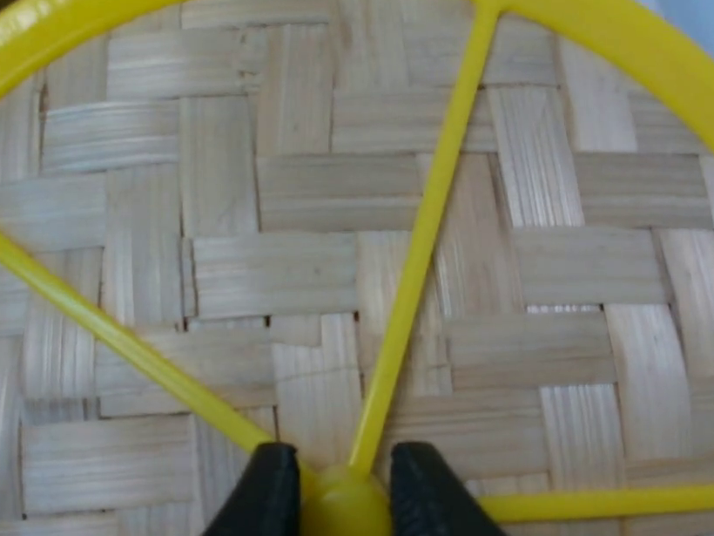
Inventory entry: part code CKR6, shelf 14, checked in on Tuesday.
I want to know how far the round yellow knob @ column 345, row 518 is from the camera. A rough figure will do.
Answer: 10 centimeters from the camera.
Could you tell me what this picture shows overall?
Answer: A close-up shows a surface woven from flat, pale tan strips. Over it lie thin yellow spokes that spread from a rounded hub at the bottom, with part of a curved yellow rim along the top. Two dark gripper fingers sit on either side of the hub.
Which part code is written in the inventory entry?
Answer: The part code in the entry is CKR6.
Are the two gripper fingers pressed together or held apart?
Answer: Held apart
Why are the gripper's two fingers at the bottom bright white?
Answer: They aren't white; the two fingers at the bottom are dark, close to black.
